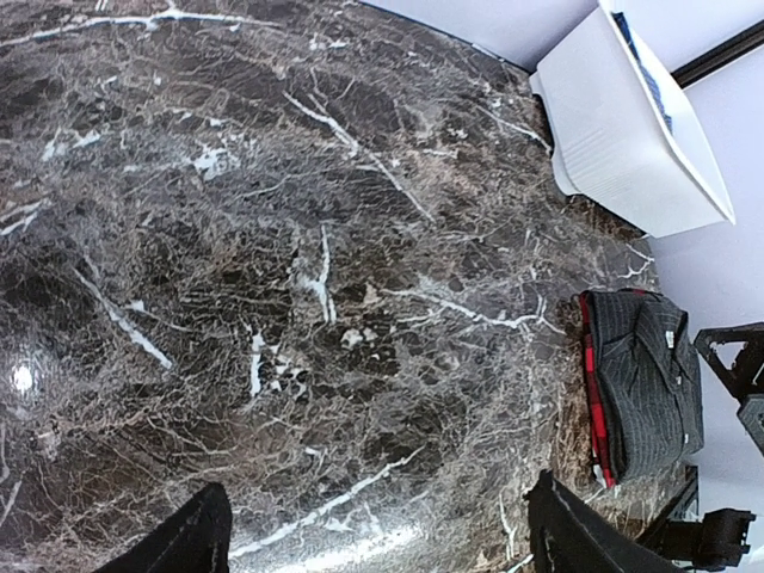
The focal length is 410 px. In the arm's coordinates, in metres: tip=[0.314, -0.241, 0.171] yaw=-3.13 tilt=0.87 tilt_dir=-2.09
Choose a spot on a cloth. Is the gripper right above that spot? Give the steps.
Cloth: pixel (640, 357)
Spot straight below the gripper: (242, 448)
Gap right in the picture ~ 0.414 m
Gap up in the picture ~ 0.060 m
Picture right, in the arm's axes = (cos(yaw), sin(yaw)) = (cos(-3.13), sin(-3.13)) = (-1.000, -0.012)
Picture up, in the arm's axes = (-sin(yaw), cos(yaw)) = (0.012, -1.000)
Move = gap right * picture right + gap up * picture up = 0.414 * (-1.000, -0.012) + 0.060 * (0.012, -1.000) = (-0.413, -0.065) m
Target = tip + move = (0.314, -0.241) + (-0.413, -0.065) = (-0.099, -0.306) m
Length of the move = sqrt((-0.413)**2 + (-0.065)**2) = 0.418 m
Lined up (within 0.02 m)? 0.418 >= 0.02, so no
